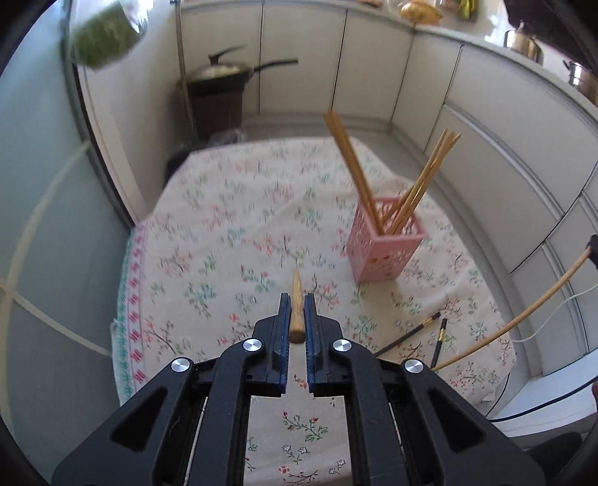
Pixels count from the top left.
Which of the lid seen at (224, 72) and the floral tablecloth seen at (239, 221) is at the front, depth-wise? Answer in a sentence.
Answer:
Of the lid seen at (224, 72) and the floral tablecloth seen at (239, 221), the camera is closer to the floral tablecloth.
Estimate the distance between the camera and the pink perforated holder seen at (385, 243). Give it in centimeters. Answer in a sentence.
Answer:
In this image, the depth of the pink perforated holder seen at (385, 243) is roughly 24.8 cm.
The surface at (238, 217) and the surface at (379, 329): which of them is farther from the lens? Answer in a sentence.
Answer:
In this photo, of the surface at (238, 217) and the surface at (379, 329), the more distant one is the surface at (238, 217).
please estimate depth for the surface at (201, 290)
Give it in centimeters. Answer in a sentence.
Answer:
In this image, the depth of the surface at (201, 290) is roughly 29.2 cm.
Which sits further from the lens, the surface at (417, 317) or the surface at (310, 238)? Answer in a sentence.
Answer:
Between the surface at (310, 238) and the surface at (417, 317), the more distant from the lens is the surface at (310, 238).
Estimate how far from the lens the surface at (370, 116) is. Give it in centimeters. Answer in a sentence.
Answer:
The surface at (370, 116) has a depth from the camera of 121.1 cm.
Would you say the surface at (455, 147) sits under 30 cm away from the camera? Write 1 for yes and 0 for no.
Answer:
0
